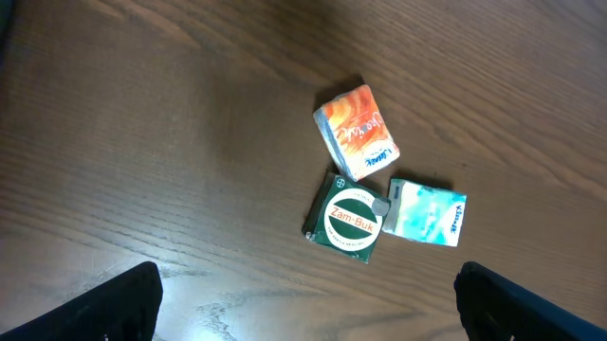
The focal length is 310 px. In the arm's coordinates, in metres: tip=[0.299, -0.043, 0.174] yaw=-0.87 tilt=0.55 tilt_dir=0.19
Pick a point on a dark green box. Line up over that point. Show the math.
Dark green box: at (348, 212)
Spot straight below the gripper: (243, 212)
Error right in the picture ~ 0.089 m
Error up in the picture ~ 0.000 m
Picture right, in the arm's axes = (cos(yaw), sin(yaw)) = (cos(-0.87), sin(-0.87)) = (0.645, -0.764)
Picture up, in the arm's axes = (-sin(yaw), cos(yaw)) = (0.764, 0.645)
Move = error right * picture right + error up * picture up = 0.089 * (0.645, -0.764) + 0.000 * (0.764, 0.645) = (0.057, -0.068) m
Target = tip + move = (0.299, -0.043) + (0.057, -0.068) = (0.356, -0.111) m
Distance to move = sqrt(0.057**2 + (-0.068)**2) = 0.089 m
Lined up before the move (within 0.02 m)? 0.089 >= 0.02, so no
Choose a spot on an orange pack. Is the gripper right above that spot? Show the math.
Orange pack: at (358, 141)
Spot straight below the gripper: (243, 212)
Error right in the picture ~ 0.095 m
Error up in the picture ~ 0.063 m
Picture right, in the arm's axes = (cos(yaw), sin(yaw)) = (cos(-0.87), sin(-0.87)) = (0.645, -0.764)
Picture up, in the arm's axes = (-sin(yaw), cos(yaw)) = (0.764, 0.645)
Move = error right * picture right + error up * picture up = 0.095 * (0.645, -0.764) + 0.063 * (0.764, 0.645) = (0.109, -0.032) m
Target = tip + move = (0.299, -0.043) + (0.109, -0.032) = (0.408, -0.075) m
Distance to move = sqrt(0.109**2 + (-0.032)**2) = 0.114 m
Lined up (within 0.02 m)? 0.114 >= 0.02, so no
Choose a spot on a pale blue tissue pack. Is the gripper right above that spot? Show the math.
Pale blue tissue pack: at (424, 219)
Spot straight below the gripper: (243, 212)
Error right in the picture ~ 0.164 m
Error up in the picture ~ -0.006 m
Picture right, in the arm's axes = (cos(yaw), sin(yaw)) = (cos(-0.87), sin(-0.87)) = (0.645, -0.764)
Picture up, in the arm's axes = (-sin(yaw), cos(yaw)) = (0.764, 0.645)
Move = error right * picture right + error up * picture up = 0.164 * (0.645, -0.764) + (-0.006) * (0.764, 0.645) = (0.101, -0.129) m
Target = tip + move = (0.299, -0.043) + (0.101, -0.129) = (0.400, -0.172) m
Distance to move = sqrt(0.101**2 + (-0.129)**2) = 0.164 m
Lined up (within 0.02 m)? 0.164 >= 0.02, so no
